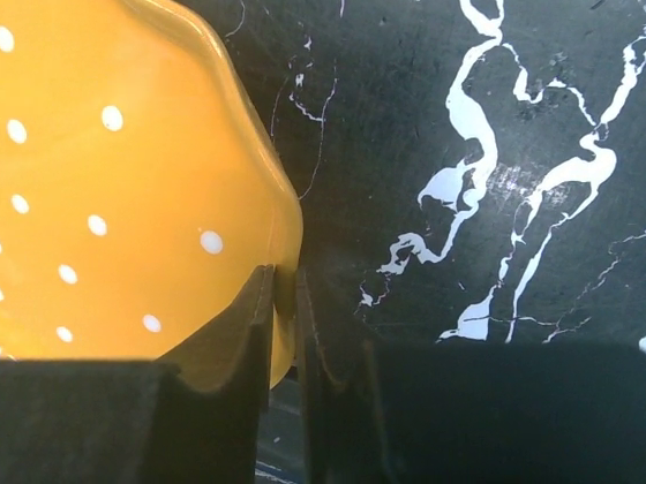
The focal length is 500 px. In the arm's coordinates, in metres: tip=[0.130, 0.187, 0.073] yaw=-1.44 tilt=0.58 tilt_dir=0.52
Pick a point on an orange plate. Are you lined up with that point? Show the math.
Orange plate: pixel (17, 81)
Spot straight below the gripper: (287, 273)
Gap right in the picture ≈ -0.105 m
Gap up in the picture ≈ 0.053 m
Picture right, in the arm's axes = (cos(yaw), sin(yaw)) = (cos(-1.44), sin(-1.44)) = (0.130, -0.991)
Picture up, in the arm's axes = (-sin(yaw), cos(yaw)) = (0.991, 0.130)
Move = gap right · picture right + gap up · picture up = -0.105 · (0.130, -0.991) + 0.053 · (0.991, 0.130) = (0.039, 0.111) m
New position = tip + move = (0.130, 0.187) + (0.039, 0.111) = (0.169, 0.298) m
Length of the move = √(0.039² + 0.111²) = 0.118 m
Lined up (within 0.02 m)? 0.118 ≥ 0.02, so no
